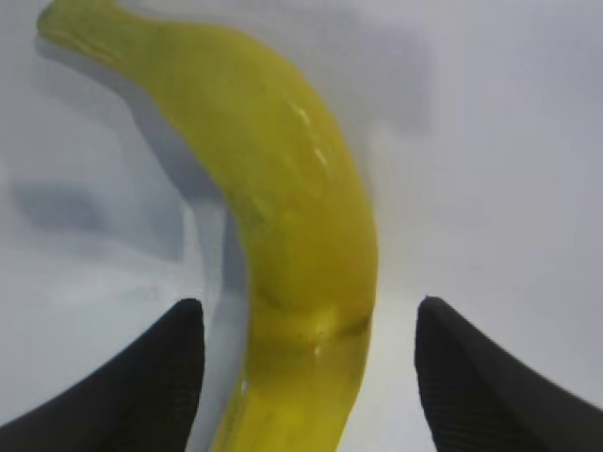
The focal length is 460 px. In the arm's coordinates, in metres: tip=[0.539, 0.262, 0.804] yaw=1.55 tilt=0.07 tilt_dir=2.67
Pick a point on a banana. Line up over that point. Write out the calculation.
Banana: at (283, 217)
Where the gripper would land: (309, 323)
Offset right in the image ≈ -0.008 m
Offset up in the image ≈ 0.030 m
Image right, in the arm's axes = (cos(yaw), sin(yaw)) = (cos(1.55), sin(1.55)) = (0.021, 1.000)
Image up, in the arm's axes = (-sin(yaw), cos(yaw)) = (-1.000, 0.021)
Move = offset right × image right + offset up × image up = -0.008 × (0.021, 1.000) + 0.030 × (-1.000, 0.021) = (-0.030, -0.007) m
Goal = tip + move = (0.539, 0.262) + (-0.030, -0.007) = (0.509, 0.255) m
Length of the move = √((-0.030)² + (-0.007)²) = 0.031 m
Lined up to begin with (within 0.02 m)? 0.031 ≥ 0.02, so no
